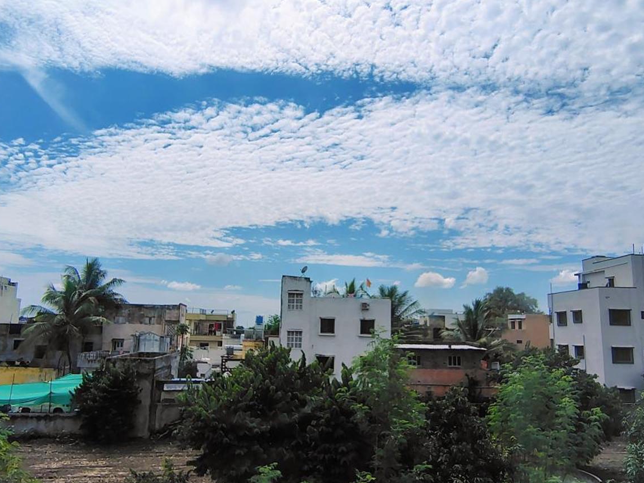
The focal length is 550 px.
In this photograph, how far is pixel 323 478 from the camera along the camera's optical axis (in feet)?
30.0

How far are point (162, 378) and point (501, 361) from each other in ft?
49.2

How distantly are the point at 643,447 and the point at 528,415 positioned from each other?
6.17 ft

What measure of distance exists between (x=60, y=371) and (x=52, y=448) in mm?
20452

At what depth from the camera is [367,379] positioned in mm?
9629

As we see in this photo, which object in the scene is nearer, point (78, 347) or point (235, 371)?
point (235, 371)

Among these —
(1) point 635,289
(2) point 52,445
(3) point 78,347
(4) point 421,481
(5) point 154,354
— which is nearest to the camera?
(4) point 421,481

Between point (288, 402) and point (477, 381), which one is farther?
point (477, 381)

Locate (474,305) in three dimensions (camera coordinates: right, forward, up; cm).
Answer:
(819, 2949, -345)

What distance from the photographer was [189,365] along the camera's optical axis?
2737 cm

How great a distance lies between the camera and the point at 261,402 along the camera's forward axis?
30.7 ft

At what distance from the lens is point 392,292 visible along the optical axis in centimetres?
3254

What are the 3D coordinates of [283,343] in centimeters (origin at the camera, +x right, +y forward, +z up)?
(-182, 2572, -480)

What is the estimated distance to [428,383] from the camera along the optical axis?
18.7 m

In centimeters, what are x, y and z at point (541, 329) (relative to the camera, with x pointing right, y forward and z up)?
(1665, 4166, -674)

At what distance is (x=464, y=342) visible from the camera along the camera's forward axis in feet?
92.6

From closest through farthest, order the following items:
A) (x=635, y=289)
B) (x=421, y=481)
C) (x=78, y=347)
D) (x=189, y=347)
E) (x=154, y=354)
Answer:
(x=421, y=481) < (x=154, y=354) < (x=635, y=289) < (x=78, y=347) < (x=189, y=347)

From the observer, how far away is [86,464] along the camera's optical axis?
12.3 meters

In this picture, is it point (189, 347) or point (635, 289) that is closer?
point (635, 289)

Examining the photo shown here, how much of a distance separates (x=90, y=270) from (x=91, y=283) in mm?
809

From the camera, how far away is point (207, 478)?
12419 millimetres

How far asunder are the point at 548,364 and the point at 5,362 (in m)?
30.9

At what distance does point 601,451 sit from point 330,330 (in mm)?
11976
